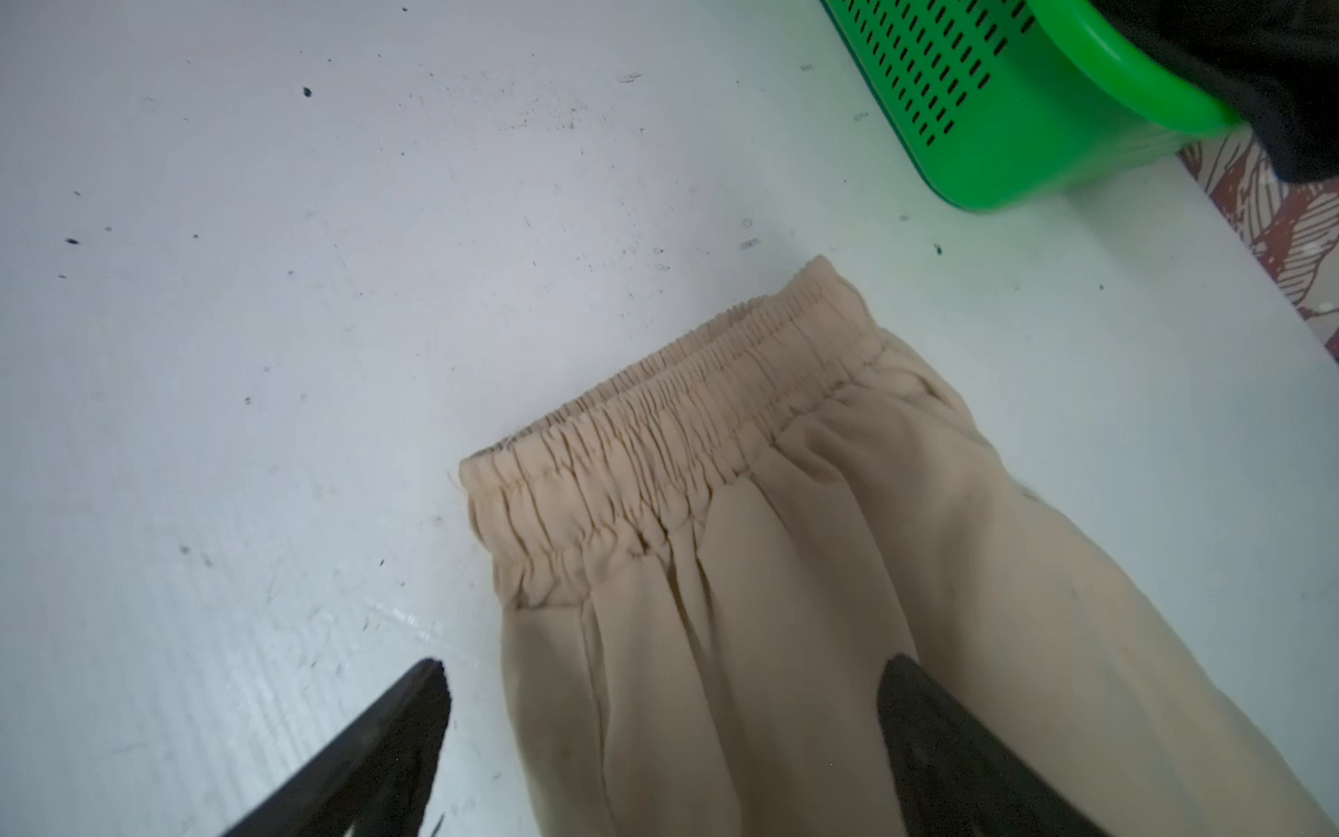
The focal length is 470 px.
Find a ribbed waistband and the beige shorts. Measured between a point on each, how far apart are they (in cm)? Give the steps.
Ribbed waistband: pixel (588, 489), depth ≈ 14.1 cm
Beige shorts: pixel (764, 518), depth ≈ 14.6 cm
Difference in the image plane ≈ 5.5 cm
Depth difference = 14.6 − 14.1 = 0.5 cm
Distance = √(difference in the image plane² + depth difference²) = √(5.5² + 0.5²) = 5.5 cm
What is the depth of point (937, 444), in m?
0.15
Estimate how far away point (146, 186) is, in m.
0.16
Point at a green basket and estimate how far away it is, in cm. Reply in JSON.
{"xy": [1025, 102], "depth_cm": 19.5}
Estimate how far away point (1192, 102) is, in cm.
16.0
